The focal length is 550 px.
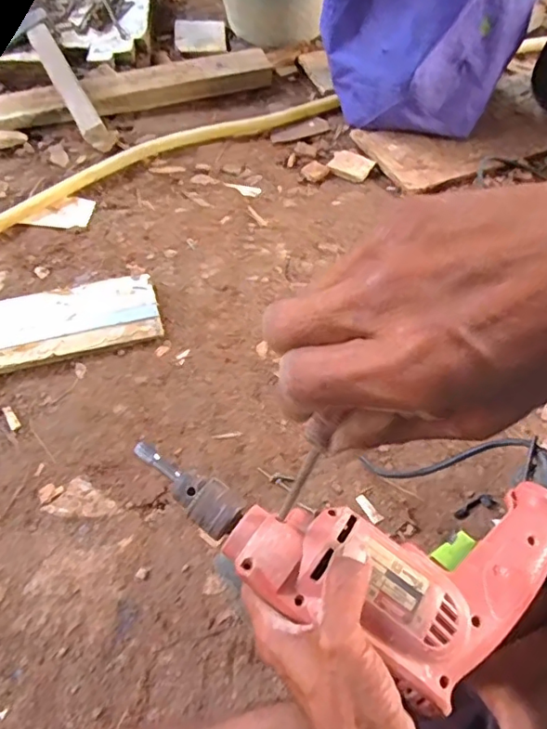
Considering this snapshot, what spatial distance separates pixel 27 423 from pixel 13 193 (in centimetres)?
38.9

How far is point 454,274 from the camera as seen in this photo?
160 mm

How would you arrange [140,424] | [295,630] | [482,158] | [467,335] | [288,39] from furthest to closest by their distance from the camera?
[288,39] → [482,158] → [140,424] → [295,630] → [467,335]

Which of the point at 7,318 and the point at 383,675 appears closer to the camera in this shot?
the point at 383,675

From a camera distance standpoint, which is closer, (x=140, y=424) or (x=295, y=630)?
(x=295, y=630)

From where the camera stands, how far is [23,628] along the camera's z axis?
492 mm

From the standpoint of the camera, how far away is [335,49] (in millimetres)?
846

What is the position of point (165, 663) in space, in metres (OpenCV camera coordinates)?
(-0.094, 0.260, 0.478)

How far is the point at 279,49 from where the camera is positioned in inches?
39.79

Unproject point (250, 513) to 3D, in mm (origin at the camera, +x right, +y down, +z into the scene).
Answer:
(-15, 98, 363)

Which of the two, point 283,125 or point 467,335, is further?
point 283,125

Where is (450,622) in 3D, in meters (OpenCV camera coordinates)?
(0.108, 0.156, 0.333)

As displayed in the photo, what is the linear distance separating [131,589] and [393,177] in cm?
66.8

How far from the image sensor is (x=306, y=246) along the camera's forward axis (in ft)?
2.48

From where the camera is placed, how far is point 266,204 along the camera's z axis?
2.629 feet

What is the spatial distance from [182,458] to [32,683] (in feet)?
0.76

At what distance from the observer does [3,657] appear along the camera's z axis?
1.581ft

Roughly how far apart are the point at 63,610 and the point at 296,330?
437 millimetres

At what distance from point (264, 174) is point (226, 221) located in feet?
0.39

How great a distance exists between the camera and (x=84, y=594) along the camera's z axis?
1.651ft

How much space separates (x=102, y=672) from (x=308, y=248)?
1.793ft

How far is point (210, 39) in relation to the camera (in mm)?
1041

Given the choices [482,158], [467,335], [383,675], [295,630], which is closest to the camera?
[467,335]
